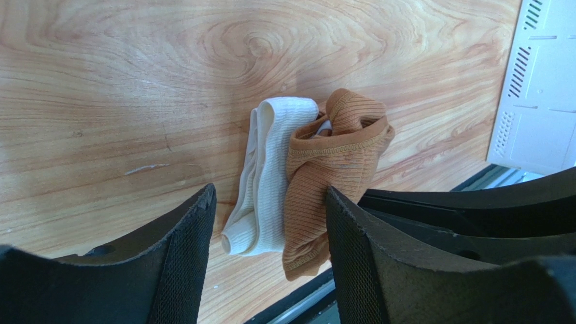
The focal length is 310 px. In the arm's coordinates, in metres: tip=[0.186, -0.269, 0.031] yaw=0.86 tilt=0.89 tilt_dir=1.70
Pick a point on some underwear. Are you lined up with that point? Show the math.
Underwear: pixel (331, 164)
Going straight down, the gripper lands at: (268, 192)
Gap right in the picture ≈ 0.019 m
Gap up in the picture ≈ 0.016 m
Picture right, in the arm's axes = (cos(yaw), sin(yaw)) = (cos(0.86), sin(0.86)) = (0.652, 0.758)
Picture up, in the arm's axes = (-sin(yaw), cos(yaw)) = (-0.758, 0.652)
Move = gap right × picture right + gap up × picture up = 0.019 × (0.652, 0.758) + 0.016 × (-0.758, 0.652) = (0.000, 0.025) m
Goal = tip + move = (0.186, -0.269) + (0.000, 0.025) = (0.186, -0.244) m
Length of the move = √(0.000² + 0.025²) = 0.025 m
Lined up (within 0.02 m)? 0.025 ≥ 0.02, so no
